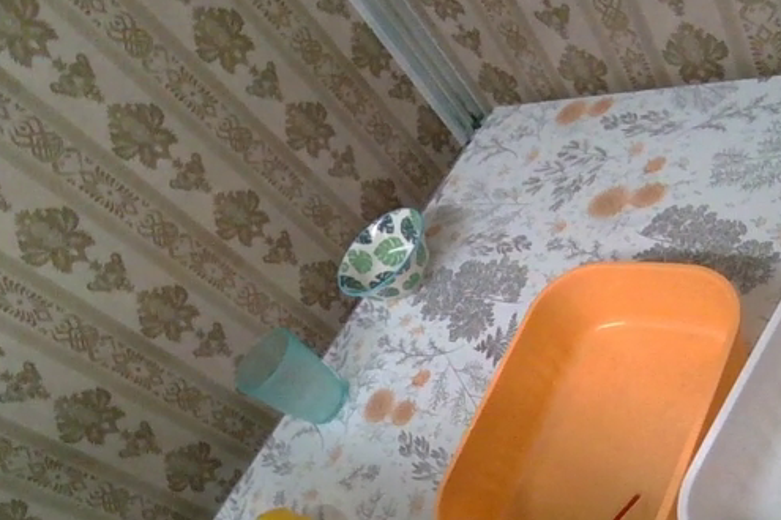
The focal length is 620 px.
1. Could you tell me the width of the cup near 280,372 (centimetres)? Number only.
7.1
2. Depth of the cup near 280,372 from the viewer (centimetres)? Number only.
59.9
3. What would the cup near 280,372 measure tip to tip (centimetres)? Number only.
11.2
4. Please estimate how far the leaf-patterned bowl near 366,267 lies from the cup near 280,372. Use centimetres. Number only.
19.6
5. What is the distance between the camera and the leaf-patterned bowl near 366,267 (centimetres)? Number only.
73.8
